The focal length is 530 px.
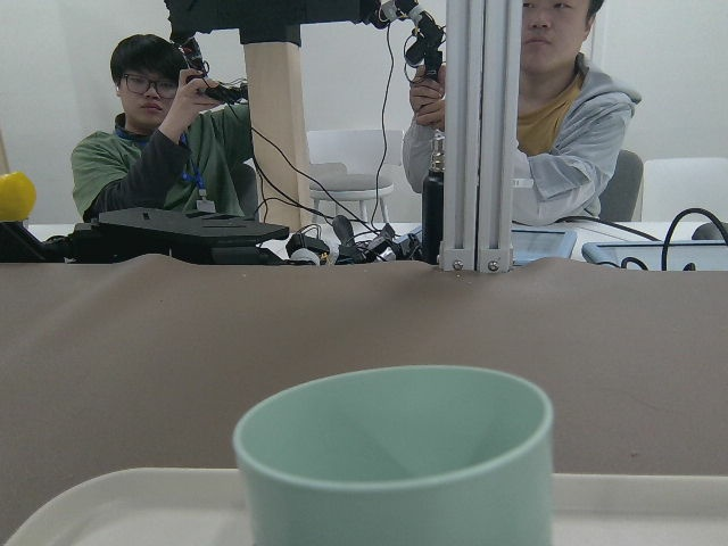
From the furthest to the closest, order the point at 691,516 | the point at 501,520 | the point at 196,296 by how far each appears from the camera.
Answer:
the point at 196,296 → the point at 691,516 → the point at 501,520

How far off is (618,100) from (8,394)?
114.1 cm

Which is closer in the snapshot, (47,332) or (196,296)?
(47,332)

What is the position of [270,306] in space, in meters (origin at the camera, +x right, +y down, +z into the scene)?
(-0.079, 0.026, 0.445)

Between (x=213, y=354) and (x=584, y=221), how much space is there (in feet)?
3.18

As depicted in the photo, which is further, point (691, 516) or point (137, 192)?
point (137, 192)

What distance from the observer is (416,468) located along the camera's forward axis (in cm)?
18.1

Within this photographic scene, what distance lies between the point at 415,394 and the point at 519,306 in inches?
10.32

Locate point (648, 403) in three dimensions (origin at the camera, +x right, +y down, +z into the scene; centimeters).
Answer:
(15.4, 6.9, 28.6)

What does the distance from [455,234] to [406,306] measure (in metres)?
0.10

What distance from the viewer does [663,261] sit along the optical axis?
1.941 ft

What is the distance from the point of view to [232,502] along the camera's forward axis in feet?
0.73

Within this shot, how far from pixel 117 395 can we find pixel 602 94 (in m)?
1.11

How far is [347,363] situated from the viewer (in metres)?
0.34

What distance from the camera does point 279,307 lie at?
442 millimetres

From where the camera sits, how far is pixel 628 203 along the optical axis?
1415mm

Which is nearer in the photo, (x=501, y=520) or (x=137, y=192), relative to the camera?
(x=501, y=520)

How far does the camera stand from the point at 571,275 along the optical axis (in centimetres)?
48.4

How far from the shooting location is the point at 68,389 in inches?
12.77

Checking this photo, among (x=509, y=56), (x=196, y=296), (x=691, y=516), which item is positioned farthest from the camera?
(x=196, y=296)

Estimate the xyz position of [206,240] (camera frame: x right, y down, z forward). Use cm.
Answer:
(-17.5, -3.9, 58.7)

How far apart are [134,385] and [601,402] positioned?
27.4cm

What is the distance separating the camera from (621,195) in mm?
1409
